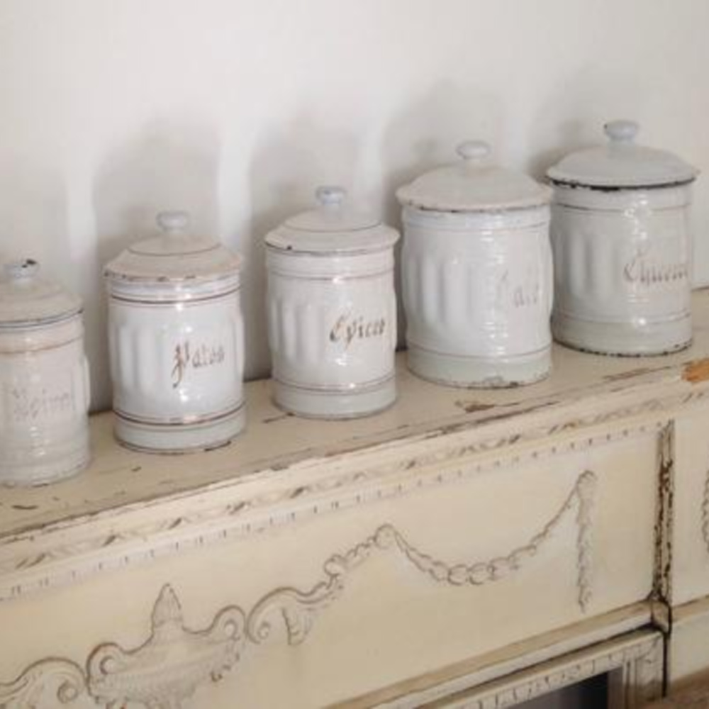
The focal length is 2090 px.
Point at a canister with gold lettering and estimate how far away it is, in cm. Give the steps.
Position in the image: (477, 272)
Edges: (471, 140), (483, 387)
Apparent span = √((483 - 471)² + (387 - 140)²) = 247 px
True span ≈ 20.0 cm
Depth = focal length · true span / apparent span = 2090 · 20.0 / 247 = 169.2 cm
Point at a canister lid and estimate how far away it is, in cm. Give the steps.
Position in the image: (622, 163)
Edges: (549, 169), (698, 171)
Apparent span = √((698 - 549)² + (171 - 169)²) = 149 px
True span ≈ 12.5 cm
Depth = focal length · true span / apparent span = 2090 · 12.5 / 149 = 175.3 cm
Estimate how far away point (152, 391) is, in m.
1.568
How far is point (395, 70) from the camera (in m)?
1.755
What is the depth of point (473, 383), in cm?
169.6
